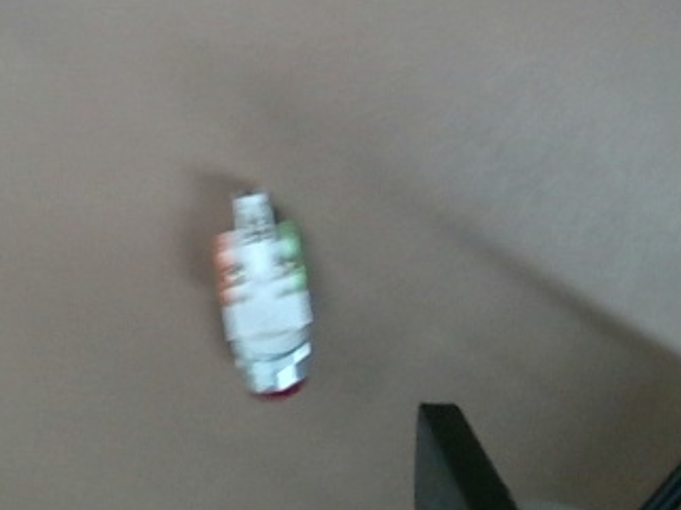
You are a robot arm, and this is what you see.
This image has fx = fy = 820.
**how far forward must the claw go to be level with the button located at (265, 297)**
15.6 centimetres

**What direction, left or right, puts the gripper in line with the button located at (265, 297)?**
Right

